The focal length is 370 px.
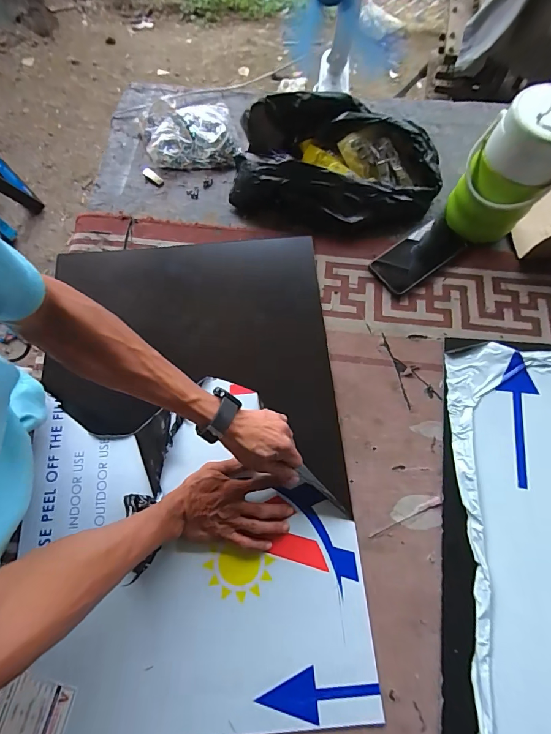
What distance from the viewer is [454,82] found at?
1.021 m

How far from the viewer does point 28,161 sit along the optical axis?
1.666 metres

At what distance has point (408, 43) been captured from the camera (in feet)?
6.613

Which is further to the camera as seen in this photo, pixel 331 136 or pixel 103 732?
pixel 331 136

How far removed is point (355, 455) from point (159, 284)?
431 millimetres

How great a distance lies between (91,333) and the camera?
0.355 meters

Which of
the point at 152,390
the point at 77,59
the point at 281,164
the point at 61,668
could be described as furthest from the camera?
the point at 77,59

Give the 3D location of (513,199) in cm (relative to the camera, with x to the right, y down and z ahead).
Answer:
(35.1, -25.1, 56.2)

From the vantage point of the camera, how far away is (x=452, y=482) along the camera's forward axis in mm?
539

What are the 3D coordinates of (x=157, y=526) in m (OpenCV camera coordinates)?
(-0.139, 0.184, 0.433)

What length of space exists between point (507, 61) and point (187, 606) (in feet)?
4.497

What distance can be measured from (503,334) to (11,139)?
2.187 metres

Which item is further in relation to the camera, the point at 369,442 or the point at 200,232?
the point at 200,232

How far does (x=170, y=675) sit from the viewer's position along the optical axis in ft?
1.510

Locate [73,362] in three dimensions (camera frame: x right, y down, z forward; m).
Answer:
(-0.209, -0.005, 0.374)

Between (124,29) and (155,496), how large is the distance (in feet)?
9.015

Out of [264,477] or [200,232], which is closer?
[264,477]

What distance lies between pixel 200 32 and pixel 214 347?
7.927 feet

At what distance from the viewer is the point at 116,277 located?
629 millimetres

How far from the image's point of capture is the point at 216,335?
667mm

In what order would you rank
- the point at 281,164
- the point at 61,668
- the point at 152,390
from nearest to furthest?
the point at 152,390 < the point at 61,668 < the point at 281,164

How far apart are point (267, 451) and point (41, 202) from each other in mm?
1739

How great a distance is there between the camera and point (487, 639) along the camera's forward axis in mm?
467
